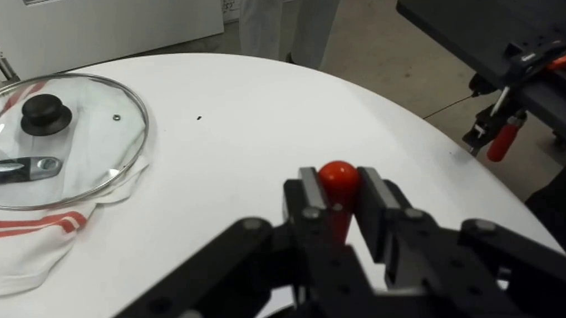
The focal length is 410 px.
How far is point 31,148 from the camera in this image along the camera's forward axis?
0.487 metres

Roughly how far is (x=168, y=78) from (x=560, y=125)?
1.647ft

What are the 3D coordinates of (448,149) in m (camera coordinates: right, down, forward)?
(0.211, -0.013, 0.535)

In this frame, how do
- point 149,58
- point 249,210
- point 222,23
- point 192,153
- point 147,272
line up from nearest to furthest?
point 147,272 → point 249,210 → point 192,153 → point 149,58 → point 222,23

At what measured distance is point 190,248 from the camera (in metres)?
0.450

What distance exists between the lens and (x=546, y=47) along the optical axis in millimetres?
450

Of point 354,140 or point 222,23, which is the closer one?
point 354,140

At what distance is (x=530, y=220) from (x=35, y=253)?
21.42 inches

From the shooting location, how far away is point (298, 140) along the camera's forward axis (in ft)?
1.780

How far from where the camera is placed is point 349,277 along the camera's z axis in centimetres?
9.5

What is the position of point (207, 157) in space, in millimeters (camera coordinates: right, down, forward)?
(-99, -2, 526)

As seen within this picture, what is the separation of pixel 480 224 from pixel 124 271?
39.9 cm

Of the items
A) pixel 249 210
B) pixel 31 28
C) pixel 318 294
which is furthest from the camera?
pixel 31 28

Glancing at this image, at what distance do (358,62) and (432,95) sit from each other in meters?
0.352

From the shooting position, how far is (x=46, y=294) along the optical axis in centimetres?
42.0

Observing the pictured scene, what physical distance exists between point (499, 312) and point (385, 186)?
0.066 meters

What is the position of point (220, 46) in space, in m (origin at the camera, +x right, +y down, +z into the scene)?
(-0.278, -0.497, 1.774)

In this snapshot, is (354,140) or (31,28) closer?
(354,140)

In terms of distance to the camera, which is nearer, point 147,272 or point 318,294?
point 318,294

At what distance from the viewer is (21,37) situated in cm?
144.3

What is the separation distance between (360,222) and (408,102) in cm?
162.8

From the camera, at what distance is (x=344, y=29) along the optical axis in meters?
2.013

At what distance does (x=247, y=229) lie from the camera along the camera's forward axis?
117mm
